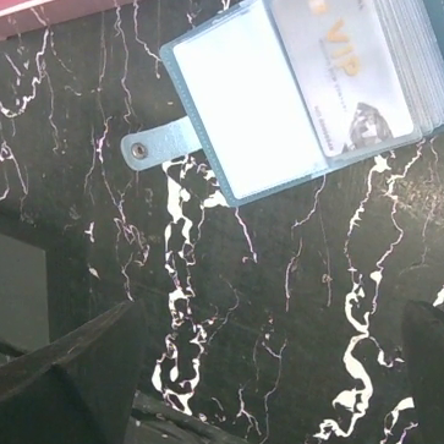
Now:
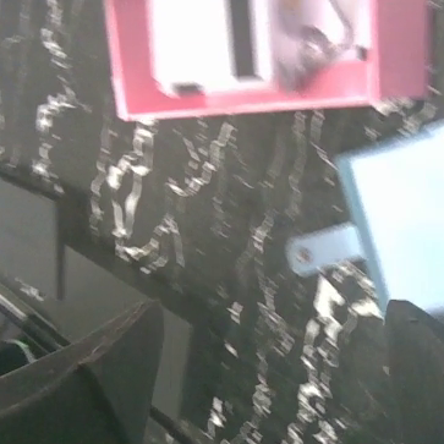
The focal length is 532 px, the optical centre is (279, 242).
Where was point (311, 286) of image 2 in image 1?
[160, 190]
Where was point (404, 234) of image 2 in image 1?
[234, 114]
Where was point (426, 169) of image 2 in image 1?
[245, 44]
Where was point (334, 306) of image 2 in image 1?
[182, 204]
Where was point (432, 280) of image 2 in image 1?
[270, 158]
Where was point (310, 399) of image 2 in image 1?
[177, 304]
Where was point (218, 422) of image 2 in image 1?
hidden
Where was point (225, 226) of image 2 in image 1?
[62, 142]
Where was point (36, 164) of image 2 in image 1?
out of view
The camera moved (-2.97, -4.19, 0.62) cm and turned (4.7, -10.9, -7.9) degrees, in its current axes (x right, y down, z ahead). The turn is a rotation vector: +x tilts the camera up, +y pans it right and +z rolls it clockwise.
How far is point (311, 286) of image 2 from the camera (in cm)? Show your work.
Same point in image 1: (160, 190)
Lens distortion: small
With the camera's turn undone = (160, 190) rotated by (-4.7, 10.9, 7.9) degrees = (268, 226)
Parallax in y = 226 - 286 = -60 px
Pixels from centre = 226 - 242 = -16 px
Depth = (focal length · move down - pixels from centre · move ahead) / parallax = (532 · (-4.19) - (-16) · 0.62) / (-60) = (-2229.08 - (-9.92)) / (-60) = -2219.16 / (-60) = 37.0 cm
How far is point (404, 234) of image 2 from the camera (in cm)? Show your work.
Same point in image 1: (234, 114)
Lens distortion: small
With the camera's turn undone = (234, 114) rotated by (-4.7, 10.9, 7.9) degrees = (350, 161)
Parallax in y = 161 - 234 = -73 px
Pixels from centre = 161 - 242 = -81 px
Depth = (focal length · move down - pixels from centre · move ahead) / parallax = (532 · (-4.19) - (-81) · 0.62) / (-73) = (-2229.08 - (-50.22)) / (-73) = -2178.86 / (-73) = 29.8 cm
